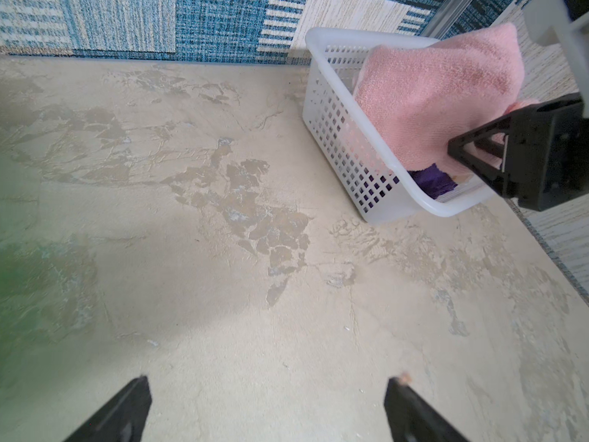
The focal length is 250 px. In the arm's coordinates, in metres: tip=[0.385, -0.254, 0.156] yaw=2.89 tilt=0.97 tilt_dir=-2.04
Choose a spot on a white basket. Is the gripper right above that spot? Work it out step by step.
White basket: at (384, 192)
Where the gripper would land: (213, 362)
Error right in the image ≈ 0.169 m
Error up in the image ≈ 0.157 m
Image right, in the arm's axes = (cos(yaw), sin(yaw)) = (cos(2.89), sin(2.89)) = (-0.969, 0.249)
Image up, in the arm's axes = (-sin(yaw), cos(yaw)) = (-0.249, -0.969)
Move = error right * image right + error up * image up = 0.169 * (-0.969, 0.249) + 0.157 * (-0.249, -0.969) = (-0.203, -0.110) m
Target = tip + move = (0.385, -0.254) + (-0.203, -0.110) = (0.182, -0.364) m
Length of the move = sqrt((-0.203)^2 + (-0.110)^2) = 0.231 m
Lined up (within 0.02 m)? 0.231 >= 0.02, so no
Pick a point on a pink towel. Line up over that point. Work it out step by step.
Pink towel: at (432, 92)
Where the gripper would land: (213, 362)
Error right in the image ≈ 0.209 m
Error up in the image ≈ 0.254 m
Image right, in the arm's axes = (cos(yaw), sin(yaw)) = (cos(2.89), sin(2.89)) = (-0.969, 0.249)
Image up, in the arm's axes = (-sin(yaw), cos(yaw)) = (-0.249, -0.969)
Move = error right * image right + error up * image up = 0.209 * (-0.969, 0.249) + 0.254 * (-0.249, -0.969) = (-0.266, -0.194) m
Target = tip + move = (0.385, -0.254) + (-0.266, -0.194) = (0.119, -0.448) m
Length of the move = sqrt((-0.266)^2 + (-0.194)^2) = 0.329 m
Lined up before the move (within 0.02 m)? 0.329 >= 0.02, so no
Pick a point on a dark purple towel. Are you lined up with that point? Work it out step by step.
Dark purple towel: at (432, 181)
Where the gripper would land: (213, 362)
Error right in the image ≈ 0.262 m
Error up in the image ≈ 0.195 m
Image right, in the arm's axes = (cos(yaw), sin(yaw)) = (cos(2.89), sin(2.89)) = (-0.969, 0.249)
Image up, in the arm's axes = (-sin(yaw), cos(yaw)) = (-0.249, -0.969)
Move = error right * image right + error up * image up = 0.262 * (-0.969, 0.249) + 0.195 * (-0.249, -0.969) = (-0.302, -0.124) m
Target = tip + move = (0.385, -0.254) + (-0.302, -0.124) = (0.083, -0.378) m
Length of the move = sqrt((-0.302)^2 + (-0.124)^2) = 0.326 m
Lined up (within 0.02 m)? 0.326 >= 0.02, so no
